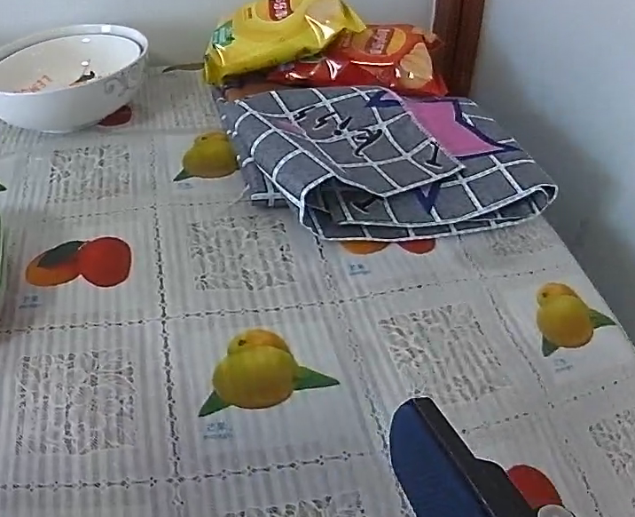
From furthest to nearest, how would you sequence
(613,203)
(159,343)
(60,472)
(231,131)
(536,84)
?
(536,84) → (613,203) → (231,131) → (159,343) → (60,472)

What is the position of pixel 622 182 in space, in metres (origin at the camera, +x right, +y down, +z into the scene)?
(0.341, -0.078, 0.531)

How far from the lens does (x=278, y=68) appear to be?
596mm

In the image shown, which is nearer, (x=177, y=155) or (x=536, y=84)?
(x=177, y=155)

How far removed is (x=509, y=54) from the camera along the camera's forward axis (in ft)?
2.208

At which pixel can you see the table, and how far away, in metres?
(261, 444), 0.301 metres

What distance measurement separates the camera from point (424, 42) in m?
0.570

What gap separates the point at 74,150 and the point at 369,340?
0.331 m

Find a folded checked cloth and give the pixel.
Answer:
[385,170]

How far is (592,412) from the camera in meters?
0.341

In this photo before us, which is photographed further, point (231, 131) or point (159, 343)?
point (231, 131)

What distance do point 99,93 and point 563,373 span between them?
0.469 m

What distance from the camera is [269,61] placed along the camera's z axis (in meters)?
0.571

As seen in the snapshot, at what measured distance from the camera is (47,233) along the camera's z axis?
40.8 cm

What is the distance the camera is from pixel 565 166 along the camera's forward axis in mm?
616

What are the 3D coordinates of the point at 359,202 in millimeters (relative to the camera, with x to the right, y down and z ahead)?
(35, -45, 440)

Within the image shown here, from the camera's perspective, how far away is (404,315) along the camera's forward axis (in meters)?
0.387

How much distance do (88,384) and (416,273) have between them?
0.253 metres

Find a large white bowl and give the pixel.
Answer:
(64, 76)

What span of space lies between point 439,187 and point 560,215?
264 mm
